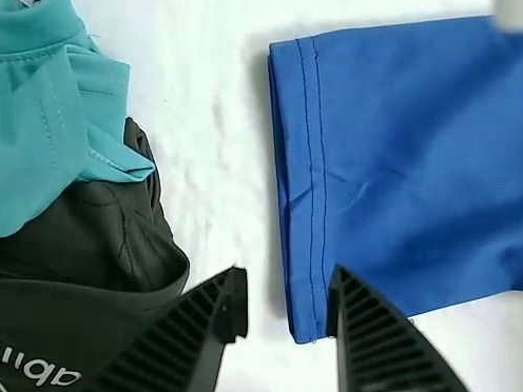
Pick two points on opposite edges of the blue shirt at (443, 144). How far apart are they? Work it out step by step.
Physical span ≈ 14.2 cm
Edge pixels: (433, 21), (457, 304)
Apparent span = √((457 − 433)² + (304 − 21)²) = 284 px
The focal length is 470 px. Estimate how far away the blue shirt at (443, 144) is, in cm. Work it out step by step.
Depth = focal length × physical span / apparent span = 470 × 14.2 / 284 = 23.5 cm
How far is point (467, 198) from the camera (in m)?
0.25
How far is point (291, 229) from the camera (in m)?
0.25
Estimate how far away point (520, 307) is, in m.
0.26
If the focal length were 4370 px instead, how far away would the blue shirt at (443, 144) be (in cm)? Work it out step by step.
Depth = focal length × physical span / apparent span = 4370 × 14.2 / 284 = 218.5 cm
